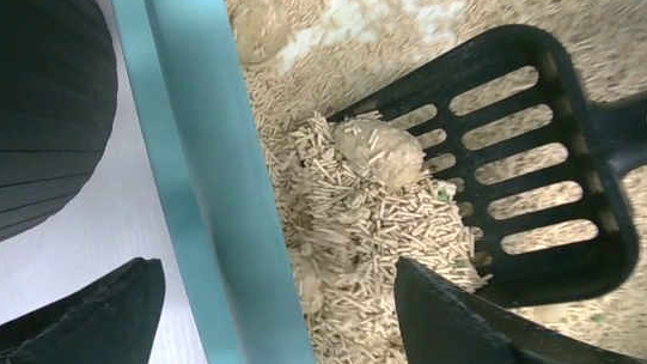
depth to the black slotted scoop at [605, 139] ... 6.1 inches
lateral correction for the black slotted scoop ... right by 4.3 inches
